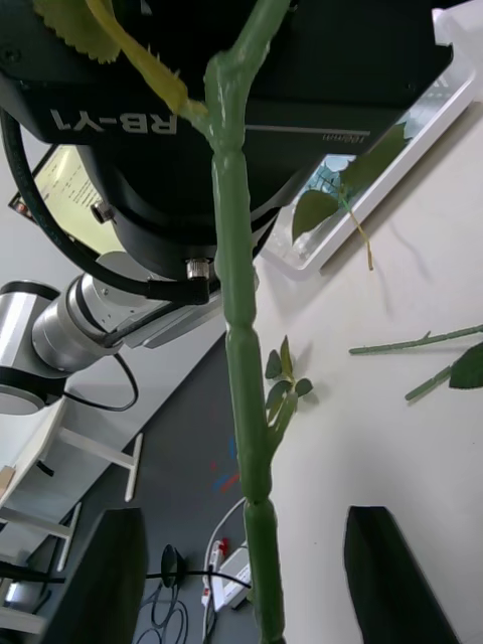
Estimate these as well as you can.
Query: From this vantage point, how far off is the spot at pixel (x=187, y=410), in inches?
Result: About 108.6 inches.
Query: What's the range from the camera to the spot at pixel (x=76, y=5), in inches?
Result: About 3.2 inches.
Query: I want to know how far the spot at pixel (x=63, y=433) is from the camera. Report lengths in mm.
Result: About 2899 millimetres.
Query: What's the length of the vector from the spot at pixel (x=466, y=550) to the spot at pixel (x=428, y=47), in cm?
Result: About 29.5 centimetres.
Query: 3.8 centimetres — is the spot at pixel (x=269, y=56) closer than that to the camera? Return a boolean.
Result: False
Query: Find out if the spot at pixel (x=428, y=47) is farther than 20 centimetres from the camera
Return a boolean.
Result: False
